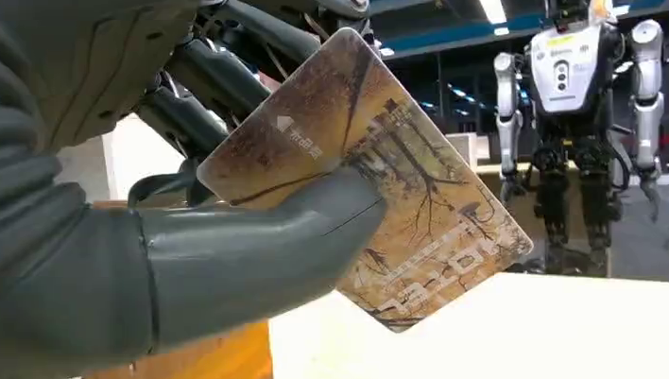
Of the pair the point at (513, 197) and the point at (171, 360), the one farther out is the point at (513, 197).
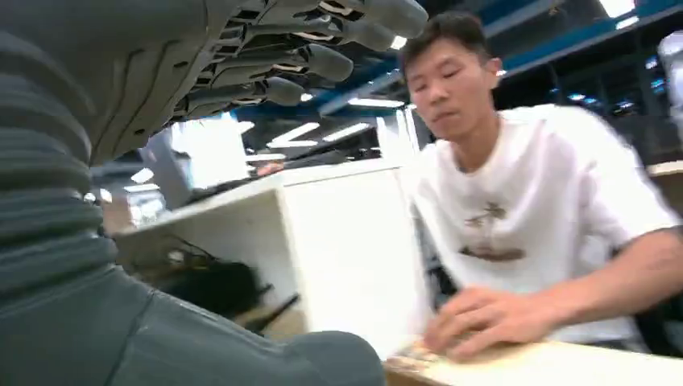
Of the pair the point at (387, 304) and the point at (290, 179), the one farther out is the point at (387, 304).
